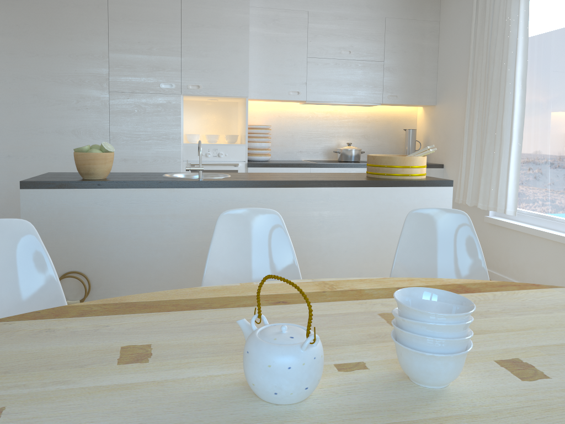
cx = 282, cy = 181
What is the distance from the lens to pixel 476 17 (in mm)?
4317

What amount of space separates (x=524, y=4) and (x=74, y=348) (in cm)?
395

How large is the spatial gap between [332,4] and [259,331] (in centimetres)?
435

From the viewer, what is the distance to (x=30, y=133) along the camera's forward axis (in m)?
4.05

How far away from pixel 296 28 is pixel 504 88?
1951mm

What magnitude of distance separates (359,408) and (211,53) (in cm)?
388

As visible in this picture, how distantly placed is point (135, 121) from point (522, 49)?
10.5 ft

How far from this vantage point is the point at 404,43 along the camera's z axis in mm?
4939

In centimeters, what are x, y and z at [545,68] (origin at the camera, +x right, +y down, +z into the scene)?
(201, -86, 372)

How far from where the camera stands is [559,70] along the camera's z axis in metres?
3.59

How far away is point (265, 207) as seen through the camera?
2.71 metres

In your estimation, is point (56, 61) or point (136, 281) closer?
point (136, 281)

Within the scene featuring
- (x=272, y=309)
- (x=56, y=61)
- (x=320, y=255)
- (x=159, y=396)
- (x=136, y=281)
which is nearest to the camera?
(x=159, y=396)

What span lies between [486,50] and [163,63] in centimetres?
278

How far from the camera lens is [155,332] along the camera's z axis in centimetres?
115

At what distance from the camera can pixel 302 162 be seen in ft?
16.0

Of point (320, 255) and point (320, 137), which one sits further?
point (320, 137)

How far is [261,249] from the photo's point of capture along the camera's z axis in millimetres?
1983

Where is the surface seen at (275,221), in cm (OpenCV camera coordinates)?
(-3, 16, 200)

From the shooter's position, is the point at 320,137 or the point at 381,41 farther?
the point at 320,137

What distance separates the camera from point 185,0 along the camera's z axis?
423cm

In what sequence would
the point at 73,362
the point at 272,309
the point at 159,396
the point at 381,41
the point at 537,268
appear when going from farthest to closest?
the point at 381,41, the point at 537,268, the point at 272,309, the point at 73,362, the point at 159,396

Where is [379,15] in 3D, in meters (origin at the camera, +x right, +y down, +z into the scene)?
(0.96, -1.64, 4.85)
